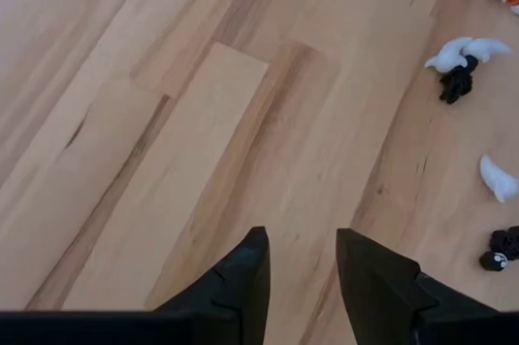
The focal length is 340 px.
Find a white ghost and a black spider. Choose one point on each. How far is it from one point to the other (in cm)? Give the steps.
White ghost: at (448, 60), depth: about 23.0 cm
Black spider: at (457, 78), depth: about 22.7 cm
Difference in the image plane: about 1.5 cm
Depth difference = 23.0 - 22.7 = 0.3 cm
Straight-line distance = sqrt(difference in the image plane^2 + depth difference^2) = sqrt(1.5^2 + 0.3^2) = 1.5 cm
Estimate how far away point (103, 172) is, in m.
0.21
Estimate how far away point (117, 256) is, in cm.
20.1
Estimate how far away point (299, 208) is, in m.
0.21
